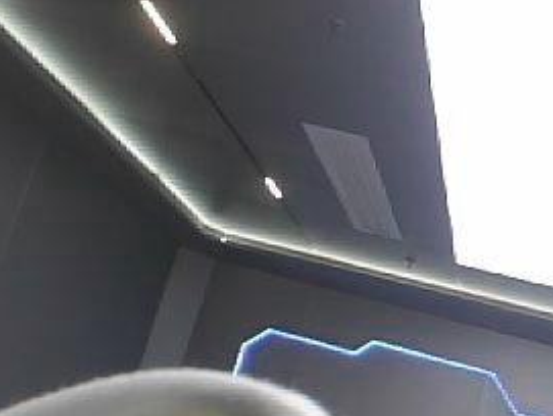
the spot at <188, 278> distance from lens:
7.24 m
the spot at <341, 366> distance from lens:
6.80 m
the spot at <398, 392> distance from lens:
6.61 m
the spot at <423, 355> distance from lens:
6.69 m
